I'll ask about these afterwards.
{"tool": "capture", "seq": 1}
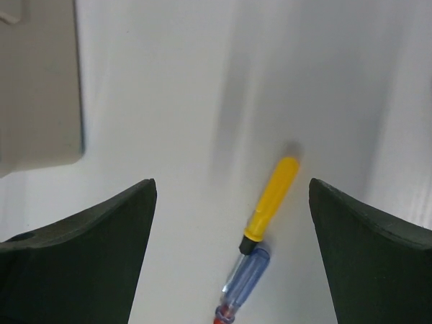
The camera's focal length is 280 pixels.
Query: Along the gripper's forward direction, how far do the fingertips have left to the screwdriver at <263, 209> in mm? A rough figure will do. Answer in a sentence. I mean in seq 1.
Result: Along the tool axis, the screwdriver at <263, 209> sits beyond the tool tip by 36 mm.
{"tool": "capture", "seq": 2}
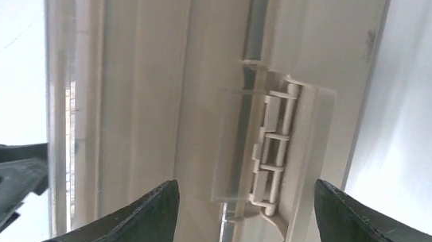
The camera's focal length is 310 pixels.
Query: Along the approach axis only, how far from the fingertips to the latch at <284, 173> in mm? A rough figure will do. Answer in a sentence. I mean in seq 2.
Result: Depth-wise, along the approach, the latch at <284, 173> lies in front of the fingers by 18 mm.
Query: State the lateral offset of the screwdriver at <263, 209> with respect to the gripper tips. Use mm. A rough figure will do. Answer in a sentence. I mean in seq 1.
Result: In the left-right direction, the screwdriver at <263, 209> is displaced from the claw by 27 mm right.
